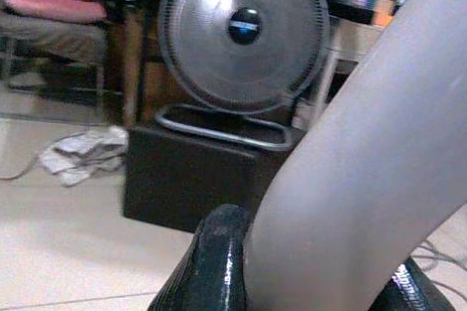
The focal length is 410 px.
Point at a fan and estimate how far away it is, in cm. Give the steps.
Position in the image: (245, 18)
Endpoints: (160, 24), (322, 57)
Size in pixels = sqrt((322 - 160)**2 + (57 - 24)**2) = 165 px
Actual size ~ 41.1 cm
Distance from the camera = focal length * actual size / size in pixels = 410 * 41.1 / 165 = 102.1 cm
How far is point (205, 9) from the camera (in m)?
0.981
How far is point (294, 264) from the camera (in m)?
0.060
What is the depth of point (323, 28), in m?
1.027
